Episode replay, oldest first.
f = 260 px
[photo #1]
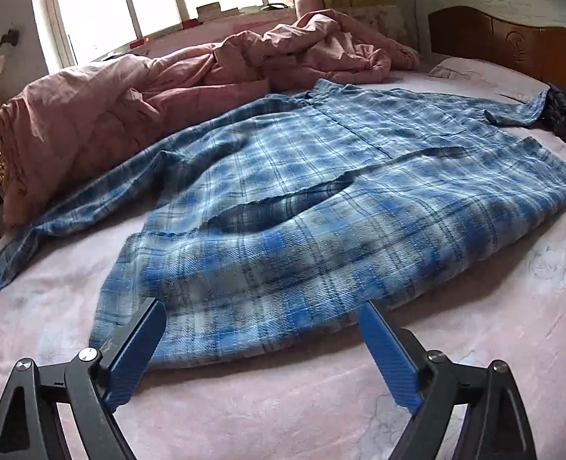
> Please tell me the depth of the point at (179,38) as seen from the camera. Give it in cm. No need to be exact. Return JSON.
{"result_cm": 92}
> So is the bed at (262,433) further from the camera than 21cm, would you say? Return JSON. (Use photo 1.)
{"result": false}
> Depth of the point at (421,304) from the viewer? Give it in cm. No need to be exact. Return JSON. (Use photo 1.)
{"result_cm": 14}
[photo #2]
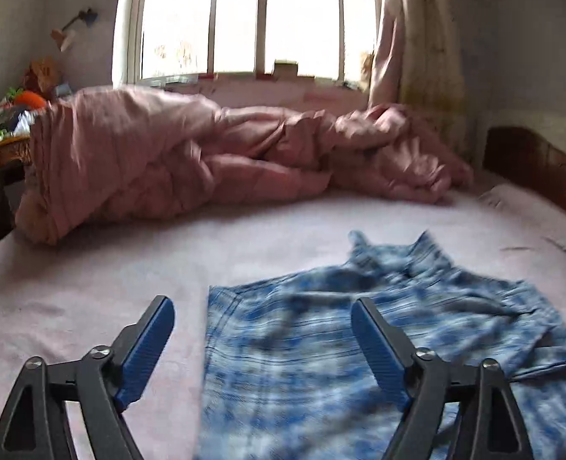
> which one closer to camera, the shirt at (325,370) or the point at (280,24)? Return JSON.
{"result": "shirt at (325,370)"}
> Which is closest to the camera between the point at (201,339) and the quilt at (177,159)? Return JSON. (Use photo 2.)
{"result": "point at (201,339)"}
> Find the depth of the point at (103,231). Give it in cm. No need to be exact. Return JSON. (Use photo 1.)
{"result_cm": 26}
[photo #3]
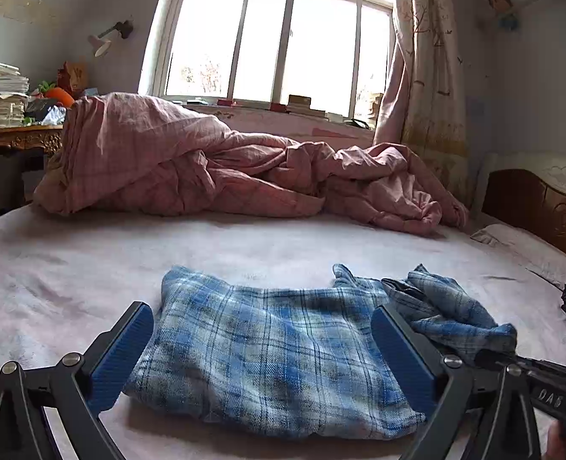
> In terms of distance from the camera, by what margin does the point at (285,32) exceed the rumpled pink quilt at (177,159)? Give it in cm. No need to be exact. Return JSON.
{"result_cm": 71}
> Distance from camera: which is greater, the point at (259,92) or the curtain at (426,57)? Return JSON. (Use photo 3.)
{"result": "point at (259,92)"}
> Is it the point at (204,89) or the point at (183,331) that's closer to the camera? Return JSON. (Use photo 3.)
{"result": "point at (183,331)"}
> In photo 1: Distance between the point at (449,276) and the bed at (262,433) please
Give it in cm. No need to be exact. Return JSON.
{"result_cm": 14}
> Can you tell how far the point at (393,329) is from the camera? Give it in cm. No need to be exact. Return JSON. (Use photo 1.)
{"result_cm": 8}
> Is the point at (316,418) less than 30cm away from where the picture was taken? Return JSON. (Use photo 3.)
{"result": true}
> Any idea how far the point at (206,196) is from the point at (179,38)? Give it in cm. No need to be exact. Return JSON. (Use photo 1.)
{"result_cm": 117}
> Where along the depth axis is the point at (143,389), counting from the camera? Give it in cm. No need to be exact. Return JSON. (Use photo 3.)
{"result_cm": 13}
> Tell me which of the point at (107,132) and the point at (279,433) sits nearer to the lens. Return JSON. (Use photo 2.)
{"result": "point at (279,433)"}
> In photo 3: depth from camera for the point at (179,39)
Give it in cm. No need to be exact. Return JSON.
{"result_cm": 122}
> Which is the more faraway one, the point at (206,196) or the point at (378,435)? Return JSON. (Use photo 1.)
{"result": "point at (206,196)"}
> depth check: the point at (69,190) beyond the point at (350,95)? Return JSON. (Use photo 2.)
{"result": false}
